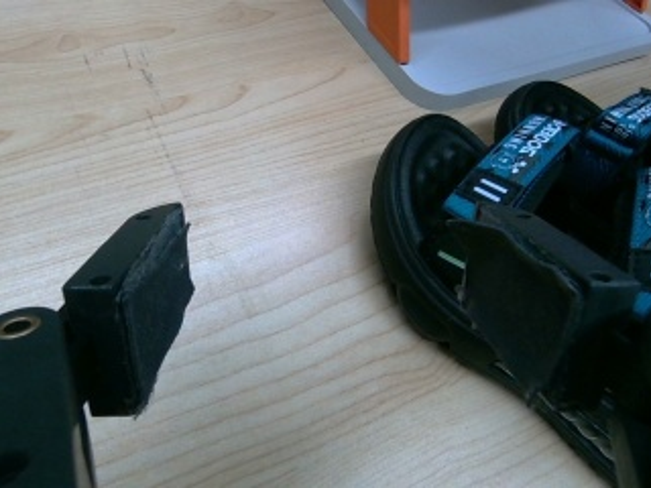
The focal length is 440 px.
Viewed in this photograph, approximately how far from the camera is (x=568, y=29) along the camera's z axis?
0.330 metres

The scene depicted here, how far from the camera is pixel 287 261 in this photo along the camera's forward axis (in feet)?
0.620

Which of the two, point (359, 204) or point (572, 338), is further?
point (359, 204)

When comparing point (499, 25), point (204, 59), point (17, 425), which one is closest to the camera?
point (17, 425)

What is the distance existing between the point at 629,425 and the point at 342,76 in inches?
9.21

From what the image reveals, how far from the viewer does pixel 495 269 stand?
3.76 inches

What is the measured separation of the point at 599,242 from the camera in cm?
17.6

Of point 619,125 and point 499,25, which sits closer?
point 619,125

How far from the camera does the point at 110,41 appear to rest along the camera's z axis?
23.6 cm

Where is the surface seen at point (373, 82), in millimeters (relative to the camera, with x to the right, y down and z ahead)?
(28, -96, 265)

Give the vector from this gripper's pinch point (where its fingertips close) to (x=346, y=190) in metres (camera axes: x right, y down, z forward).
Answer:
(0.012, -0.022, 0.109)

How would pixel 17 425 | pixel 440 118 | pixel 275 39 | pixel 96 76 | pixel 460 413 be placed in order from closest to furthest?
pixel 17 425, pixel 460 413, pixel 440 118, pixel 96 76, pixel 275 39

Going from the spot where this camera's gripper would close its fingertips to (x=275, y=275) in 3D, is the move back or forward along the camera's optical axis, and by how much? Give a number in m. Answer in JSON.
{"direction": "forward", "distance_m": 0.076}

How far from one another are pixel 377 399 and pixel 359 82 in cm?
18.1

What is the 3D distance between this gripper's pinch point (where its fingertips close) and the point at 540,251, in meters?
0.048

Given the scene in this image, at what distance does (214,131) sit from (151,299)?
0.155 meters

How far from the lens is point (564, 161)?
17.4 cm

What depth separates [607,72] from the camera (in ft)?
1.085

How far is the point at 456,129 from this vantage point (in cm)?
19.7

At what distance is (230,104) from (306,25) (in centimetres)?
9.3

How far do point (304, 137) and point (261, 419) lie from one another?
140 mm

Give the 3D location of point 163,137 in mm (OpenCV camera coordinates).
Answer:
(-78, -52, 209)

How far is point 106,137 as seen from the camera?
0.202 metres

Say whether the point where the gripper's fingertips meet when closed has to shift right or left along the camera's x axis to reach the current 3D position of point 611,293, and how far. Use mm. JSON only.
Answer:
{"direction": "right", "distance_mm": 47}

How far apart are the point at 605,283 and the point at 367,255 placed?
0.425ft

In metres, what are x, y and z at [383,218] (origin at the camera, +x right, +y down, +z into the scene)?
(0.023, -0.010, 0.180)

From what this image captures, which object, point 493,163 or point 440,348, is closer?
point 493,163
